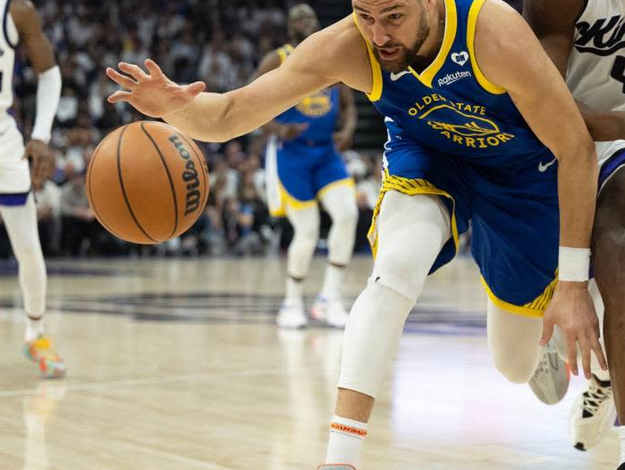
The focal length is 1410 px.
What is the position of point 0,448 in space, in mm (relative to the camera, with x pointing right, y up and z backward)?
(-1112, -760, -5109)

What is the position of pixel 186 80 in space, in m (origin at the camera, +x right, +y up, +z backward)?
(-1.82, 2.24, -20.45)

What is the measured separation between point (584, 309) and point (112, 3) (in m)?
18.2

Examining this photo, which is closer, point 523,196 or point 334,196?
point 523,196

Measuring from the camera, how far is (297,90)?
384cm

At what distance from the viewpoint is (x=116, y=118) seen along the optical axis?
18754 mm

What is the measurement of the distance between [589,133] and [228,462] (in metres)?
1.73

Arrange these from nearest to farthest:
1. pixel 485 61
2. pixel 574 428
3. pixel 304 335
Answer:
pixel 485 61
pixel 574 428
pixel 304 335

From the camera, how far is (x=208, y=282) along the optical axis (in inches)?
533

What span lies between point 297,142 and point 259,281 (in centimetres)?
395

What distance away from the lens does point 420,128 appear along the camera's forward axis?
159 inches

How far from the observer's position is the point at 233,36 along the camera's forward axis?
21537mm

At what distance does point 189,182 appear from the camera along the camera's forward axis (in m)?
4.40

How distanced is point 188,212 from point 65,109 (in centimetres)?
1460

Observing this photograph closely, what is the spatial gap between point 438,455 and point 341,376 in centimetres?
129

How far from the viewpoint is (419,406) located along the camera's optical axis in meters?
6.09

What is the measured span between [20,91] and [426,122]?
50.6 ft

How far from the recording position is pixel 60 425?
222 inches

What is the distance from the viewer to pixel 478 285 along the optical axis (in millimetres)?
13326

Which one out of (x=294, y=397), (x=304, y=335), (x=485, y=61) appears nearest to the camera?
(x=485, y=61)

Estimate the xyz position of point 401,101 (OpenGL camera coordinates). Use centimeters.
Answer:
(25, 37, -393)

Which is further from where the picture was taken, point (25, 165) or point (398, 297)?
point (25, 165)

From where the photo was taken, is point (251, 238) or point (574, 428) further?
point (251, 238)
